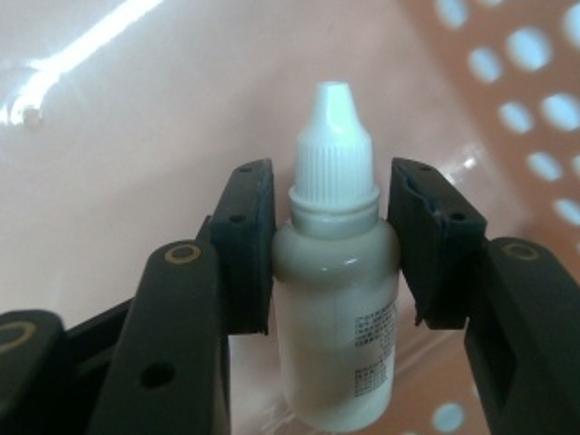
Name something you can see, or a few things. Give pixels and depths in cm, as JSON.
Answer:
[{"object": "small dropper bottle", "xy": [336, 299], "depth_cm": 9.0}]

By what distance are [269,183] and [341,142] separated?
0.020 metres

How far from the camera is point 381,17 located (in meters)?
0.106

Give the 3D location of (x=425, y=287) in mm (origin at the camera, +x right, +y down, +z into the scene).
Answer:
(29, 15, 82)

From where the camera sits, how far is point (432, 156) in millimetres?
115

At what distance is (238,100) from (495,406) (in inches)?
3.66

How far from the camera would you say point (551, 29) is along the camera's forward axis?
0.067 m

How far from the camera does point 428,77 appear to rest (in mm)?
110

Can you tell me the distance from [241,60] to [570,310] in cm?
9.4

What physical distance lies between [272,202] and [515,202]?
0.076m

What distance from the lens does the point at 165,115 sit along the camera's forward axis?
0.360ft

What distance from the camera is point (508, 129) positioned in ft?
0.325

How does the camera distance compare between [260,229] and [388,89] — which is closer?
[260,229]

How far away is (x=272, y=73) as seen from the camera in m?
0.108

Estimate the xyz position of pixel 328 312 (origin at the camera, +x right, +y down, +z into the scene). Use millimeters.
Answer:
(9, 22, 92)

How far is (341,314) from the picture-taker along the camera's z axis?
91 mm

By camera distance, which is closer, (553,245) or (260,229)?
(260,229)
